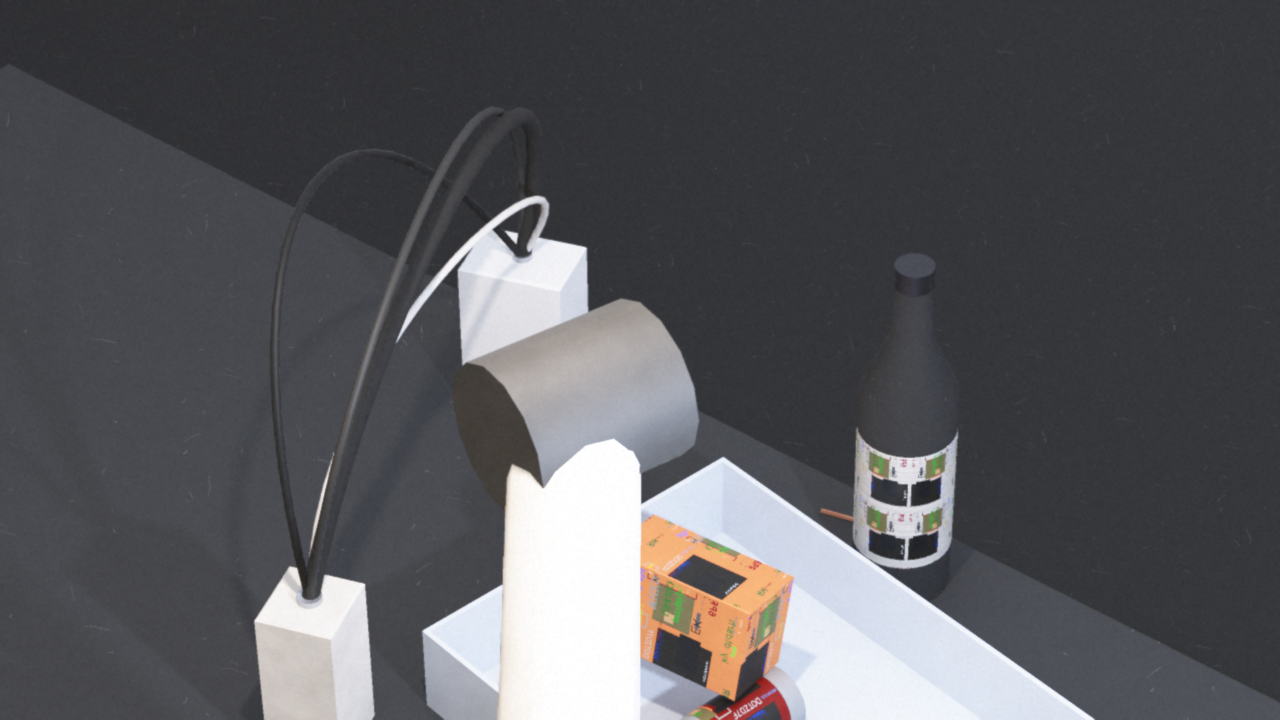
Input: How far away from the viewer does the box seen at (708,609) sit? (in meters)
Output: about 2.60 m
Input: Guess how far the spot at (801,612) is from the lens. (in meters)
Output: about 2.78 m
Input: From the camera, how far is the bottle seen at (907,442)? (in meters)
Output: about 2.69 m
Input: What's the depth to the spot at (707,529)? (in meters)
Output: about 2.84 m
